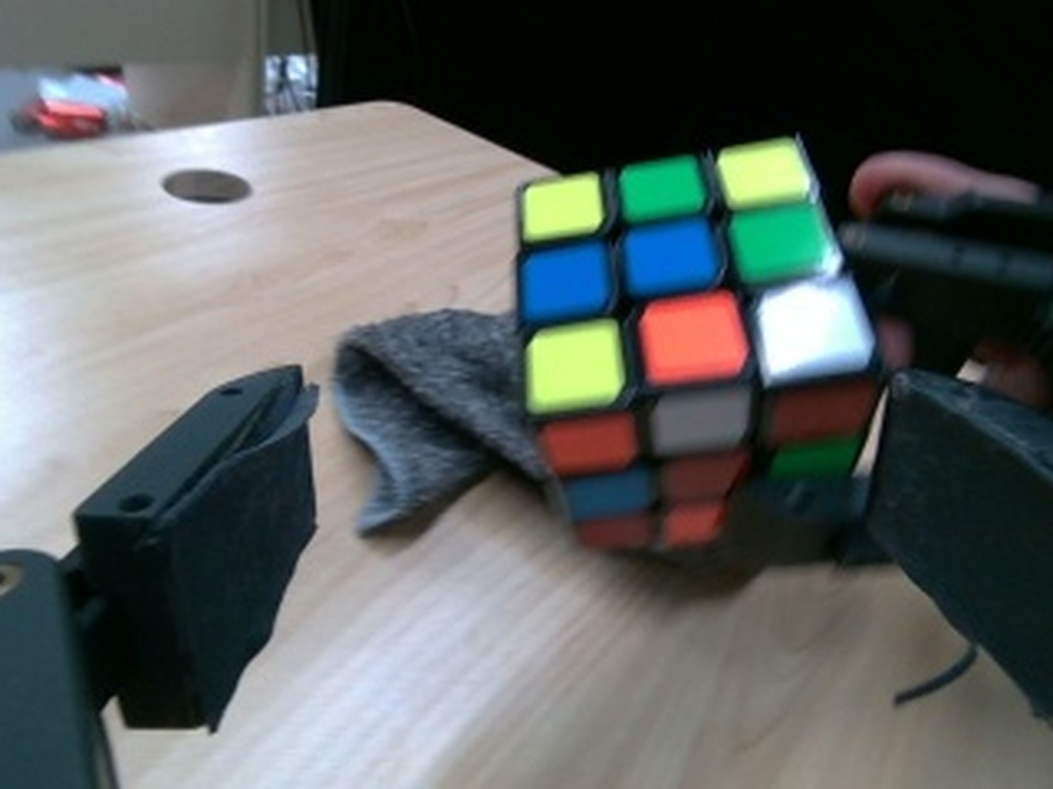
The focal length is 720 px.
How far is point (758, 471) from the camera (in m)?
0.143
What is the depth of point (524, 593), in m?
0.235
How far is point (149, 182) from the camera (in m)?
0.408
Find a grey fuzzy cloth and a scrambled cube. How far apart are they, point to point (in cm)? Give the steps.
Grey fuzzy cloth: at (426, 382), depth: about 27.1 cm
Scrambled cube: at (702, 369), depth: about 12.5 cm
Difference across the image: about 6.7 cm
Depth difference = 27.1 - 12.5 = 14.6 cm
Distance = sqrt(difference across the image^2 + depth difference^2) = sqrt(6.7^2 + 14.6^2) = 16.1 cm
